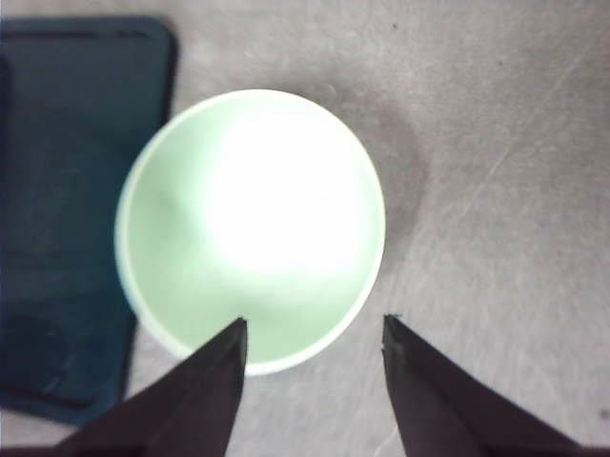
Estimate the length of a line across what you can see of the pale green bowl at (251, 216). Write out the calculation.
Physical span ≈ 13.8 cm
Edges: (122, 194), (380, 263)
Span in pixels = √((380 - 122)² + (263 - 194)²) = 267 px
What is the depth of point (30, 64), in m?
0.306
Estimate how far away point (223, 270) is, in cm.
26.9
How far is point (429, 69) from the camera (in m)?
0.252
